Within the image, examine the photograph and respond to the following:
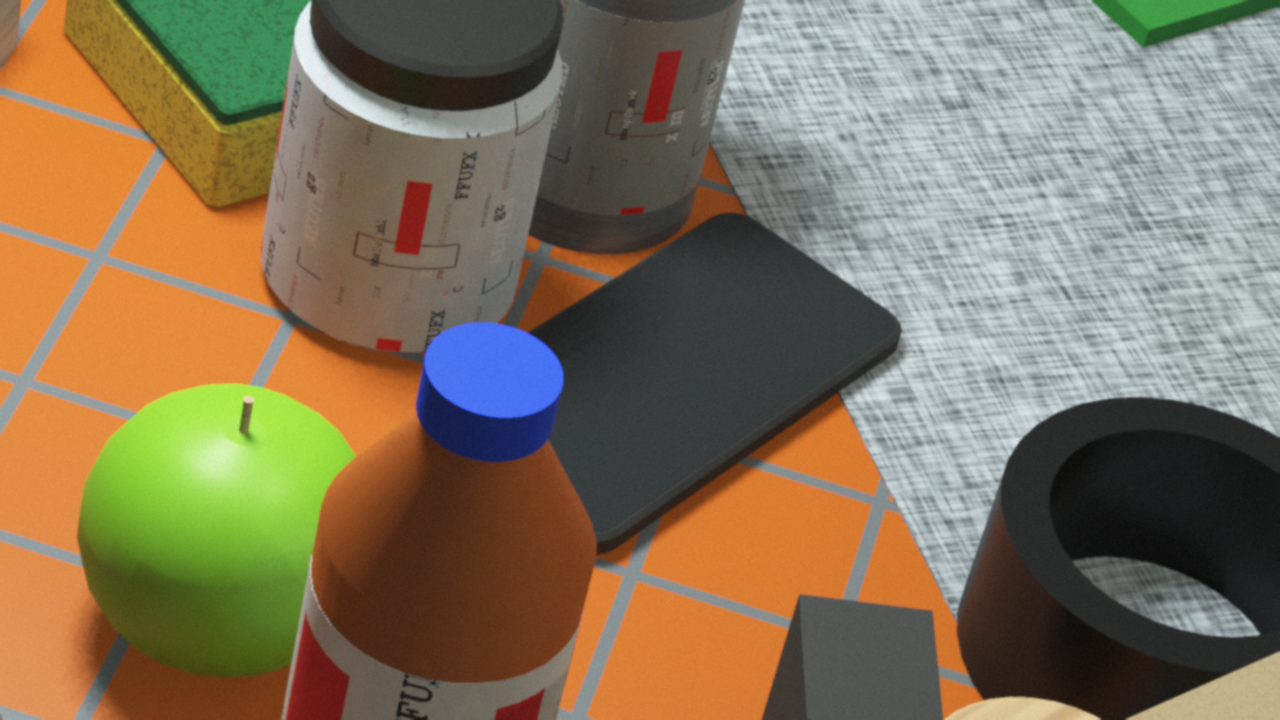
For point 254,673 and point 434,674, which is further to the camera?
point 254,673

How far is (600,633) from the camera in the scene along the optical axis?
3.286 feet

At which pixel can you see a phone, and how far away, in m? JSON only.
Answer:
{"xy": [699, 366], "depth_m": 1.074}

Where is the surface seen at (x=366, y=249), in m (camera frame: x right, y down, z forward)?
(-0.073, -0.030, 1.037)

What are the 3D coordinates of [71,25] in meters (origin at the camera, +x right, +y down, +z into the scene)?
(-0.168, -0.099, 1.139)

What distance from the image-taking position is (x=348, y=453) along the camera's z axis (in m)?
0.950

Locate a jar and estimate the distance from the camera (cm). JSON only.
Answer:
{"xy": [409, 164], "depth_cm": 101.6}

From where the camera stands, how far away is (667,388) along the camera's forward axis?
3.492 ft

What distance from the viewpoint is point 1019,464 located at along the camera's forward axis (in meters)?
1.007

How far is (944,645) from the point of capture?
1022mm

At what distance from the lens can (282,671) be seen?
97.0cm

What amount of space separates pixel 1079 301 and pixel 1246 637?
190mm

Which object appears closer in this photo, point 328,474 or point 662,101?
point 328,474

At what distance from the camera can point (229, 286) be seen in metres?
1.076

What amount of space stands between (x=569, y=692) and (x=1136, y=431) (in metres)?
0.169

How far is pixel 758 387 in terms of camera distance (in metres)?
1.072

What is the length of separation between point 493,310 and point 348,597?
0.237 m

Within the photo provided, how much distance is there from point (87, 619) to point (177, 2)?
216mm
